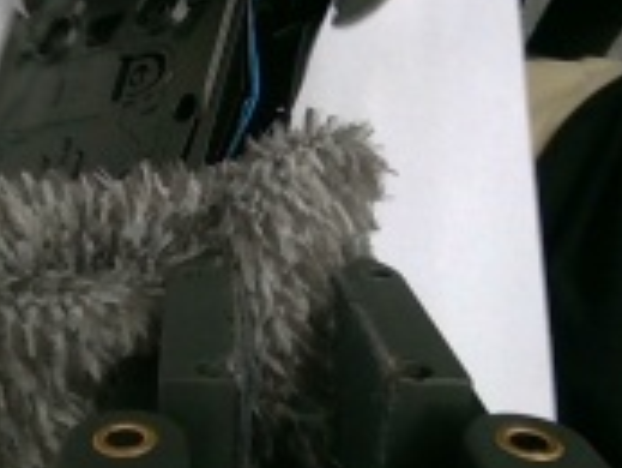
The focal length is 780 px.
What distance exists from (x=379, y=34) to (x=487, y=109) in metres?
0.035

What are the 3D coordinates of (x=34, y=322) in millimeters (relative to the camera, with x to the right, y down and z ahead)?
(-33, 10, 88)

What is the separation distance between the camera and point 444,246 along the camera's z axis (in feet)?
0.650

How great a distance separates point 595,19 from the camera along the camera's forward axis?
51.9 cm

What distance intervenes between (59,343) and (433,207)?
0.130 m

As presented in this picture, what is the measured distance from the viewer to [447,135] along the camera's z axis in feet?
0.693

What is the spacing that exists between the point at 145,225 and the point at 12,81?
2.96 inches

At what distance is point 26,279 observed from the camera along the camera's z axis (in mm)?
95

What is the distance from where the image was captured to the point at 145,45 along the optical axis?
0.418 ft

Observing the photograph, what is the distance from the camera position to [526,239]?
20.6 centimetres

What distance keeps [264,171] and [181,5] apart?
0.041 meters

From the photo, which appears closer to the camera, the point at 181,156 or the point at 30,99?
the point at 181,156

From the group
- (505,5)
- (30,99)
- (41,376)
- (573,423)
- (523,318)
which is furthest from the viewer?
(573,423)

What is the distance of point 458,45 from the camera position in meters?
0.224

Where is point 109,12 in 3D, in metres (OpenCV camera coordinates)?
(-0.037, -0.040, 0.141)

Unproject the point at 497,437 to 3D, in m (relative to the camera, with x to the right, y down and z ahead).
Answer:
(0.016, 0.018, 0.072)

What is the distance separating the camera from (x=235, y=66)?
0.114 m

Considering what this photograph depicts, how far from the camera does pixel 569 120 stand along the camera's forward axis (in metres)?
0.361

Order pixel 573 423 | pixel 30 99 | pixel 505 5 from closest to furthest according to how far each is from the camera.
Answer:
pixel 30 99, pixel 505 5, pixel 573 423

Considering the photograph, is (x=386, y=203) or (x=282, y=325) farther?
(x=386, y=203)

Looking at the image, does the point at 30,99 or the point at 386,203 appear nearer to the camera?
the point at 30,99

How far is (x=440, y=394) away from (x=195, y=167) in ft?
0.160

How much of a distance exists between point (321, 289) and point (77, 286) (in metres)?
0.030
